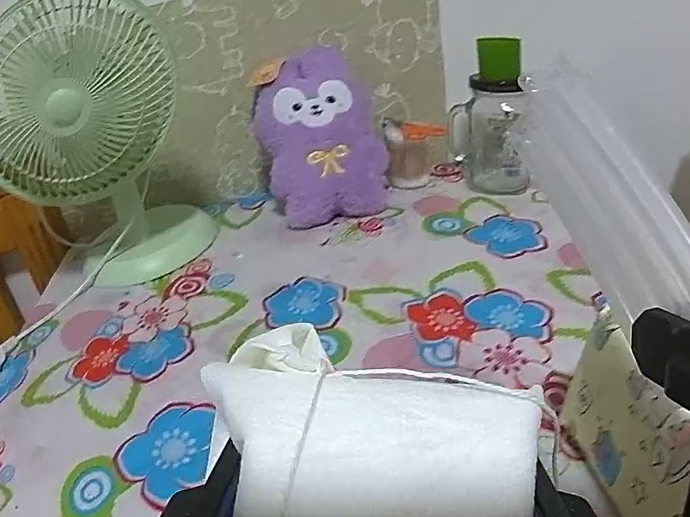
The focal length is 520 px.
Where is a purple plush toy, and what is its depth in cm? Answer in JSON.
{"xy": [311, 118], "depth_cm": 55.1}
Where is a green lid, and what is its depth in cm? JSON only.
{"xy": [498, 54], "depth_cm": 52.1}
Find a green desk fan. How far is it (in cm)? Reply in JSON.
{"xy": [68, 85], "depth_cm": 35.8}
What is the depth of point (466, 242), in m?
0.518
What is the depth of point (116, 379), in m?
0.392
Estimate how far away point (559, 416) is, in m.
0.319
